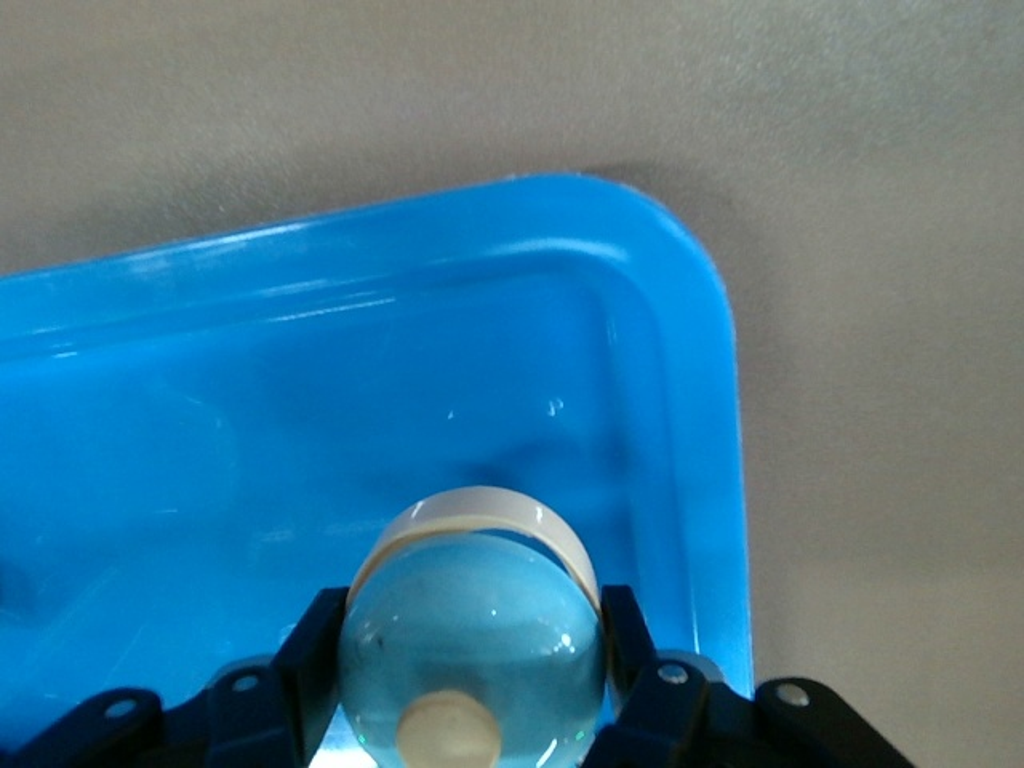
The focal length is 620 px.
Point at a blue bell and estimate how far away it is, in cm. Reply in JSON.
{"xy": [471, 640], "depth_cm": 11.2}
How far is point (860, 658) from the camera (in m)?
0.19
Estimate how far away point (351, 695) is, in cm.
12.3
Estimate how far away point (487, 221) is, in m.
0.12
